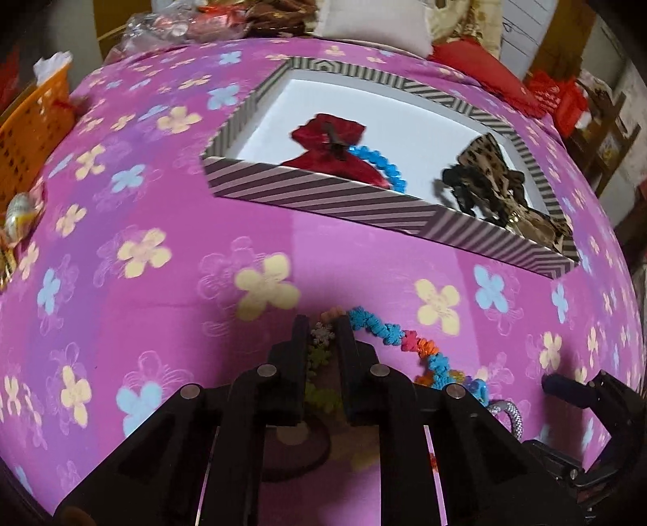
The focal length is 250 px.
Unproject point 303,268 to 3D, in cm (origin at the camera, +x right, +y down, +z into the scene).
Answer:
(-1.0, 0.2, 14.4)

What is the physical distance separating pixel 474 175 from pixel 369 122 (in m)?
0.118

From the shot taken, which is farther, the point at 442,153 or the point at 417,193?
the point at 442,153

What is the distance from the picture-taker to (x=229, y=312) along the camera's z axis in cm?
12.7

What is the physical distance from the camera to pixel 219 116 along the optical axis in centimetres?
20.9

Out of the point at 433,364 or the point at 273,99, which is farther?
the point at 273,99

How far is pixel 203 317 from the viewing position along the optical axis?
12.4 centimetres

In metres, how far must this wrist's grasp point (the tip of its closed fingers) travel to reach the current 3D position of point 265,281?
0.041

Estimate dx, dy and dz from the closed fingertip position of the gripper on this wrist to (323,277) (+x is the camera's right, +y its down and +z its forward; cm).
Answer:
(0.2, -2.7, 1.3)

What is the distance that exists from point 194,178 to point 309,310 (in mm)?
134

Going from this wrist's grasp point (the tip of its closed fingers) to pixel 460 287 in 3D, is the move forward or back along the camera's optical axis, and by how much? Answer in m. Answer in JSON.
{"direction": "forward", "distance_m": 0.021}

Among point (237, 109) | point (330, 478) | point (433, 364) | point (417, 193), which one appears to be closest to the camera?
point (330, 478)

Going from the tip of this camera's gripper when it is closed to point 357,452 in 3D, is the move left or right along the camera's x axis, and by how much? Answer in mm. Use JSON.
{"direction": "right", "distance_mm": 19}

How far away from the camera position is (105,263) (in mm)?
128

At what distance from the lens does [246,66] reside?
0.287 metres

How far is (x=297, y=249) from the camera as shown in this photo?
0.150 metres

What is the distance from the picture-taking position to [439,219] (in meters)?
0.140

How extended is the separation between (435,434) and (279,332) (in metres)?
0.090

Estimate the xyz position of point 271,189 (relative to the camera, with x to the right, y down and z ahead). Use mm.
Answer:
(-30, -46, 145)

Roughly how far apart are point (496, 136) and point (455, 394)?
1.201ft

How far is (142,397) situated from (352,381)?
0.380 feet

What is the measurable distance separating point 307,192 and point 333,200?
1.6 cm

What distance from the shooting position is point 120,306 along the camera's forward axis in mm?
117

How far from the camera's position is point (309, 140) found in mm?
181

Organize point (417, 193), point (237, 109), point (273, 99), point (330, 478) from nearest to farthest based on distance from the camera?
point (330, 478) < point (237, 109) < point (417, 193) < point (273, 99)

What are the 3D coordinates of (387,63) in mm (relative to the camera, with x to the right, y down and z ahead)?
(111, -333, 303)

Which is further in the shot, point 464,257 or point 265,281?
point 464,257
